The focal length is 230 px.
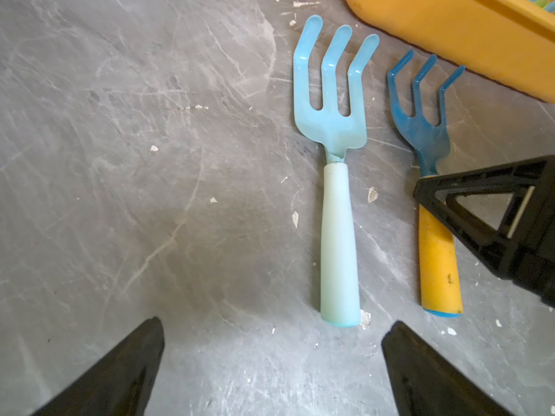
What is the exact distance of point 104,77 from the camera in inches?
5.77

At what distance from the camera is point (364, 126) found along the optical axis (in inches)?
7.70

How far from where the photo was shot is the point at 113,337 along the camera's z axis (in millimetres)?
128

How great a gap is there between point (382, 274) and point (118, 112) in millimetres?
217

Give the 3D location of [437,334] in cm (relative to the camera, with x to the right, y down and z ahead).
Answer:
(12.6, 9.4, 19.3)

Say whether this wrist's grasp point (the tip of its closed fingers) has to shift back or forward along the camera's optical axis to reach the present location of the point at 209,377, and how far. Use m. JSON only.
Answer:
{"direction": "forward", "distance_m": 0.042}

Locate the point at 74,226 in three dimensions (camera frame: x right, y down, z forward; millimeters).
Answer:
(-117, 10, 130)

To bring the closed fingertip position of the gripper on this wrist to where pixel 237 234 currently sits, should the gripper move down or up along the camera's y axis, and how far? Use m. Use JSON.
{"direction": "up", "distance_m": 0.031}

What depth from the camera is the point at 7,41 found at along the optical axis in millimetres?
133

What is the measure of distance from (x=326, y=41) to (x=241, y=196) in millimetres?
157

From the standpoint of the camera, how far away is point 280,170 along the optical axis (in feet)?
0.571

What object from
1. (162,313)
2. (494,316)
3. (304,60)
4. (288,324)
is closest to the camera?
(162,313)

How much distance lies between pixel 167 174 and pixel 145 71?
0.071 metres

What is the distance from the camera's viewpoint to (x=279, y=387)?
0.491 ft

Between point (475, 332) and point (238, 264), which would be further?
point (475, 332)

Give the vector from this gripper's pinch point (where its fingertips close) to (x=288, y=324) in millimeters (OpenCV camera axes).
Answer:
(10, 25, 61)

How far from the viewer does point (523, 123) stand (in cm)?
27.3

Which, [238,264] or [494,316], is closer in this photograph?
[238,264]

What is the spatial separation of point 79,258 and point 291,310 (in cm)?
13.1

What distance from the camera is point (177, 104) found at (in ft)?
0.520

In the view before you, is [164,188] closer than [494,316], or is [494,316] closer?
[164,188]

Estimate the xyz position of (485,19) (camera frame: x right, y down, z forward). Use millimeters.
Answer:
(171, -146, 194)

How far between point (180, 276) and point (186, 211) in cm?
3.8

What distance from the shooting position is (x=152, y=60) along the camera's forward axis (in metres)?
0.158

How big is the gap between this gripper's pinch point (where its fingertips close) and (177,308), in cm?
7.2

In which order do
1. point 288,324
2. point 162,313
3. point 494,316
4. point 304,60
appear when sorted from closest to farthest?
1. point 162,313
2. point 288,324
3. point 304,60
4. point 494,316

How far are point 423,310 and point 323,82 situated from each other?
0.631ft
